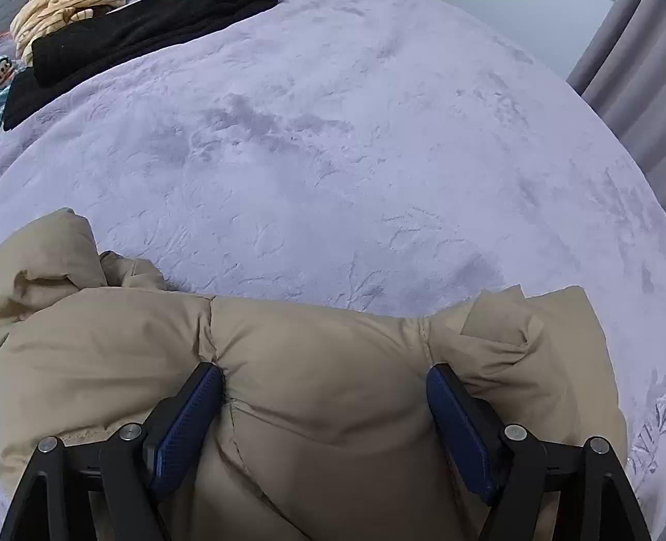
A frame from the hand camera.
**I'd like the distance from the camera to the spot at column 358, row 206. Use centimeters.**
Around 21.2 cm.

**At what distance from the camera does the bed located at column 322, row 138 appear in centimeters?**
Around 23.7 cm.

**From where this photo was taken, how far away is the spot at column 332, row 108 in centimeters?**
Around 25.6 cm.

